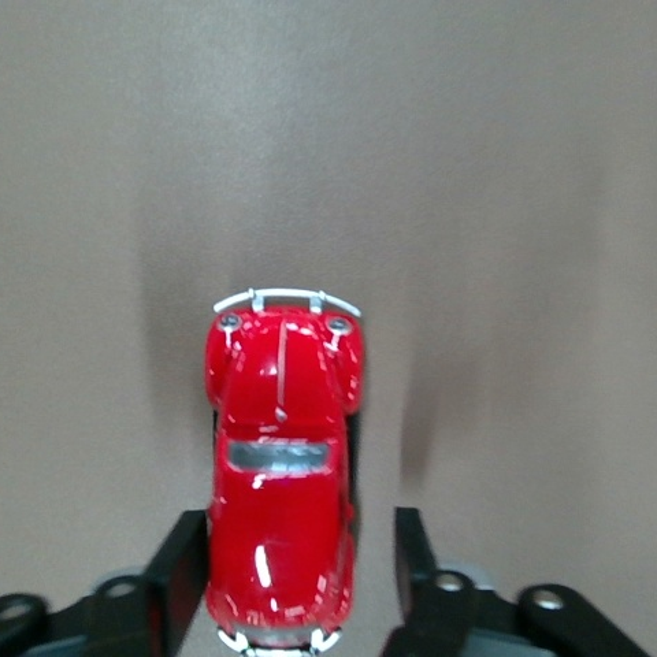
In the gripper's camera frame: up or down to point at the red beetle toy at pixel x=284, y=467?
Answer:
up
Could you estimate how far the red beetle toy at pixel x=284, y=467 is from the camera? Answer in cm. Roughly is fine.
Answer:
13 centimeters
